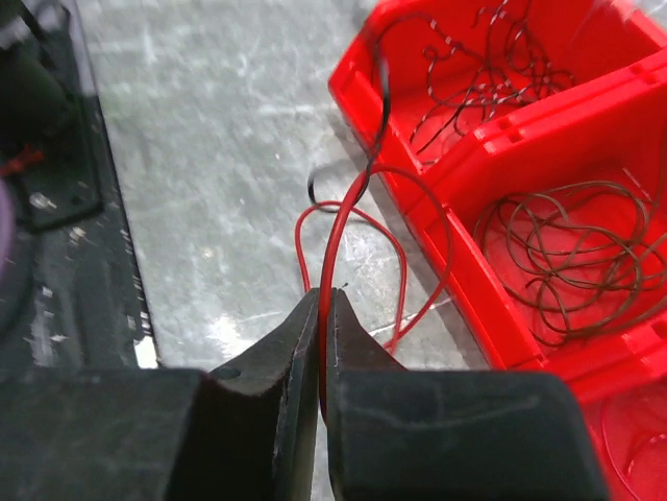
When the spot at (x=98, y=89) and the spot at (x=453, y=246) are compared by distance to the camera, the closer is the spot at (x=453, y=246).
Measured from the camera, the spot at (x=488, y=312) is 22 centimetres away.
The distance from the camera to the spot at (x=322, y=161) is 31 centimetres.
